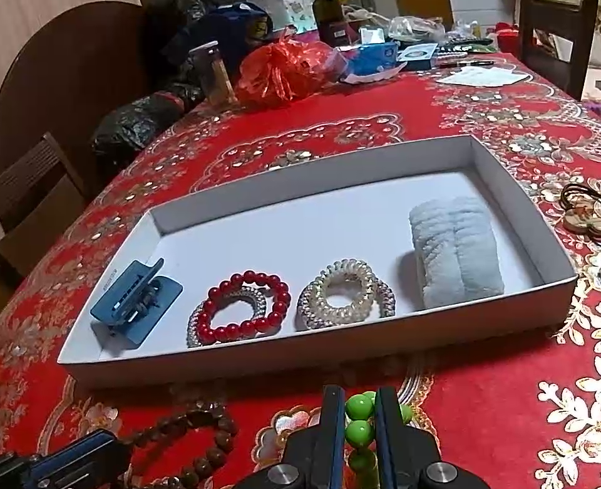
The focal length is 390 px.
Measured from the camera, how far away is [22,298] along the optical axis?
0.451 meters

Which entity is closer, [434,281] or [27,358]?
[434,281]

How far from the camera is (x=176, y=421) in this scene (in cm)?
20.2

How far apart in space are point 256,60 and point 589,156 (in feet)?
2.223

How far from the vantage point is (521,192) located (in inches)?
9.24

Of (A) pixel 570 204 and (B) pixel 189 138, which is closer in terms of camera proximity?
(A) pixel 570 204

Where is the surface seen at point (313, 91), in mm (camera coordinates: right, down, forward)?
(19, -321, 766)

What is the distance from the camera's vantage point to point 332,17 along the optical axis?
912mm

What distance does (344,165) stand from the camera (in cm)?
36.0

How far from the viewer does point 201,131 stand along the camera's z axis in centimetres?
78.6

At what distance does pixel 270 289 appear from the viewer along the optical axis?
27.0cm

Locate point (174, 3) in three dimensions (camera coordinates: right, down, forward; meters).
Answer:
(-0.493, -0.910, 1.193)

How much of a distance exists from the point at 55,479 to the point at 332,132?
0.501m

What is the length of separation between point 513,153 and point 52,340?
50.9 cm

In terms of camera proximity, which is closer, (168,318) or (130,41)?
(168,318)

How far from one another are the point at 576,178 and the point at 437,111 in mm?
257

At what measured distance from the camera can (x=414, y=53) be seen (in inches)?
30.89

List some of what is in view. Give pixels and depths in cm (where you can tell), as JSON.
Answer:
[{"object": "white tray", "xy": [234, 362], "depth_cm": 20.7}, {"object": "bottle", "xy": [326, 12], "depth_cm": 90.4}, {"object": "pale fluffy scrunchie", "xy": [457, 249], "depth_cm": 19.9}, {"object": "green bead bracelet", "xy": [359, 425]}, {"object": "charm", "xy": [592, 212], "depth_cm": 23.6}, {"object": "brown bead bracelet", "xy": [184, 451]}]
